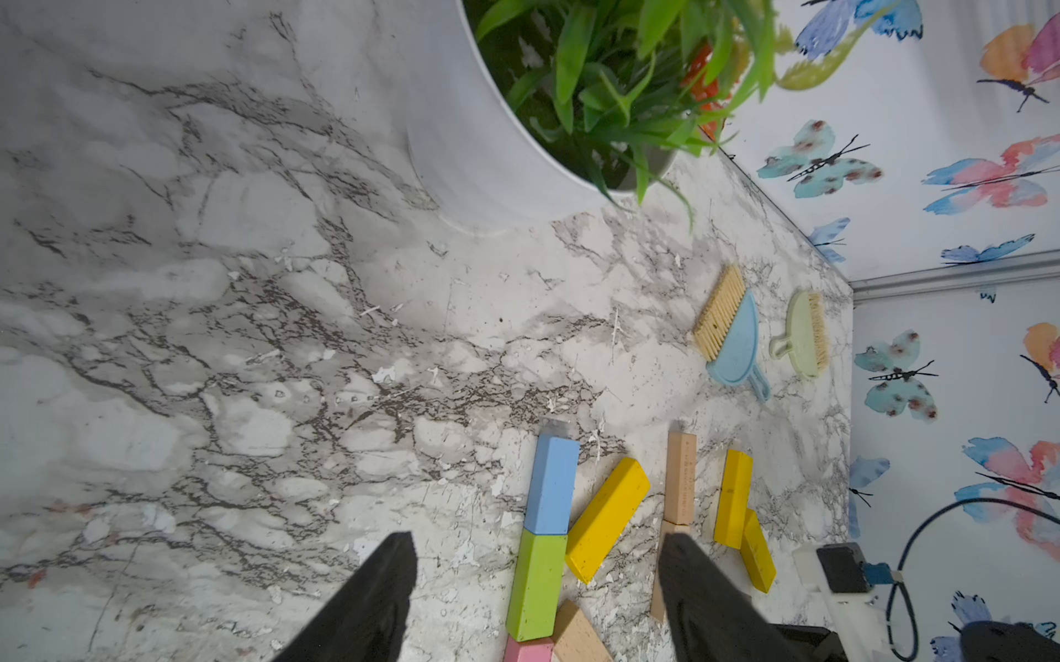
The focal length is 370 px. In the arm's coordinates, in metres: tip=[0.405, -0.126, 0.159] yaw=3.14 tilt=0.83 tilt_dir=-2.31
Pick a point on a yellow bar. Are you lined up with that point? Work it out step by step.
Yellow bar: at (594, 534)
Going straight down, the gripper lands at: (384, 457)
Error right in the image ~ 0.148 m
Error up in the image ~ -0.067 m
Image right, in the arm's axes = (cos(yaw), sin(yaw)) = (cos(3.14), sin(3.14)) = (-1.000, 0.002)
Image up, in the arm's axes = (-sin(yaw), cos(yaw)) = (-0.002, -1.000)
Move = error right * image right + error up * image up = 0.148 * (-1.000, 0.002) + (-0.067) * (-0.002, -1.000) = (-0.148, 0.067) m
Goal = tip + move = (0.405, -0.126) + (-0.148, 0.067) = (0.257, -0.059) m
Length of the move = sqrt((-0.148)**2 + 0.067**2) = 0.162 m
Lined up (within 0.02 m)? 0.162 >= 0.02, so no
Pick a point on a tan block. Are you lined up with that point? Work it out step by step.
Tan block: at (679, 506)
Going straight down, the gripper lands at: (384, 457)
Error right in the image ~ 0.256 m
Error up in the image ~ -0.068 m
Image right, in the arm's axes = (cos(yaw), sin(yaw)) = (cos(3.14), sin(3.14)) = (-1.000, 0.002)
Image up, in the arm's axes = (-sin(yaw), cos(yaw)) = (-0.002, -1.000)
Move = error right * image right + error up * image up = 0.256 * (-1.000, 0.002) + (-0.068) * (-0.002, -1.000) = (-0.256, 0.069) m
Goal = tip + move = (0.405, -0.126) + (-0.256, 0.069) = (0.149, -0.057) m
Length of the move = sqrt((-0.256)**2 + 0.069**2) = 0.265 m
Lined up (within 0.02 m)? 0.265 >= 0.02, so no
